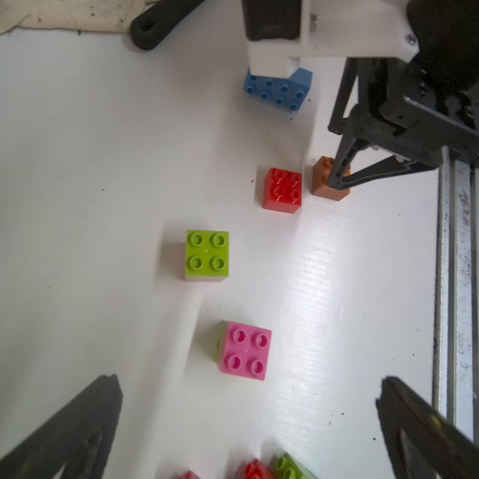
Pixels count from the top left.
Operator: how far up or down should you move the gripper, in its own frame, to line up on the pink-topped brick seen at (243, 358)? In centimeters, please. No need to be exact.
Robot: down: 6 centimeters
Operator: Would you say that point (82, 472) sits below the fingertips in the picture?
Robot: yes
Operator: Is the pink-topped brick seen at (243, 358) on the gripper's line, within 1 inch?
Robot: no
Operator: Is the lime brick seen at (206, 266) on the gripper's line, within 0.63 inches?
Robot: no
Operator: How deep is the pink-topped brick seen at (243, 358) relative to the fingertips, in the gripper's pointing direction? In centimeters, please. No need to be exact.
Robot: 7 centimeters
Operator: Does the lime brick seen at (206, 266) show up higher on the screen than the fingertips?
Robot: yes
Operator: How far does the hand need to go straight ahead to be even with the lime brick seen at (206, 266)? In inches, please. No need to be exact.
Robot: 4 inches
